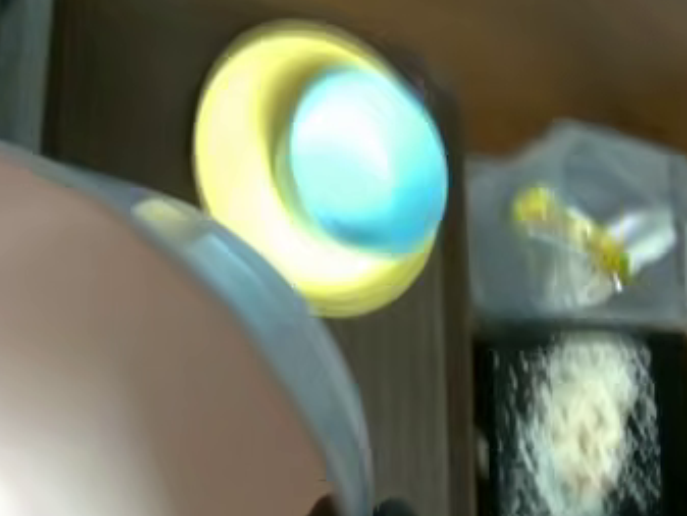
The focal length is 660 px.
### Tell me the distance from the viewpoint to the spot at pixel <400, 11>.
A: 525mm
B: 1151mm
A

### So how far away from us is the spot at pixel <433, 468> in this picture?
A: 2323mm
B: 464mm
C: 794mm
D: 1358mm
B

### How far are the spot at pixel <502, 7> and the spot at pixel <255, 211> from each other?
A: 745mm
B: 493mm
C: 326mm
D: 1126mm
C

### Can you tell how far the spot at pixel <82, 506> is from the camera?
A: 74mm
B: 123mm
B

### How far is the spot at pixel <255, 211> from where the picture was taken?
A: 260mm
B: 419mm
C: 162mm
B

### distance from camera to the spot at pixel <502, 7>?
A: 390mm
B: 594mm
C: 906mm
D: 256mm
B

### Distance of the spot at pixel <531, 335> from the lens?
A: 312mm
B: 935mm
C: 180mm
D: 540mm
D

